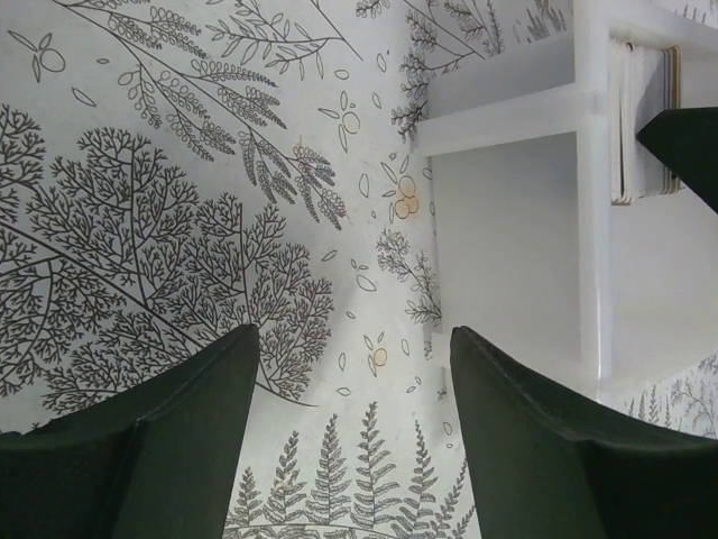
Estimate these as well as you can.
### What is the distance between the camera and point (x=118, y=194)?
around 0.137 metres

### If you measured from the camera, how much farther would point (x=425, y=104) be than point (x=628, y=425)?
around 0.130 metres

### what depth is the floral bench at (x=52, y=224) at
around 0.128 metres

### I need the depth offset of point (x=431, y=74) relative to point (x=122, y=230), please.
around 0.068 metres

